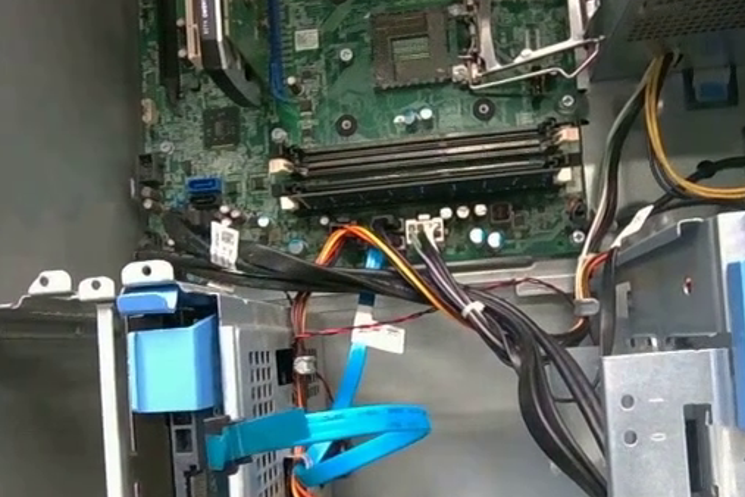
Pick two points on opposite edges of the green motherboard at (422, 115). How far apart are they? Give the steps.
Real span ≈ 24.5 cm
Endpoints: (143, 115), (584, 115)
Span in the image = 584 − 143 = 441 px
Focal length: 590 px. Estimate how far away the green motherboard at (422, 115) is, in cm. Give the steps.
Distance from the camera = focal length × real span ÷ span in the image = 590 × 24.5 ÷ 441 = 32.8 cm
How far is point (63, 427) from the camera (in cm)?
25.7
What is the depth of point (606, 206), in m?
0.299
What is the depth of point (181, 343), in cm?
18.3
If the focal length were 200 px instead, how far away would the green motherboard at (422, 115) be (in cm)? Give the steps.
Distance from the camera = focal length × real span ÷ span in the image = 200 × 24.5 ÷ 441 = 11.1 cm
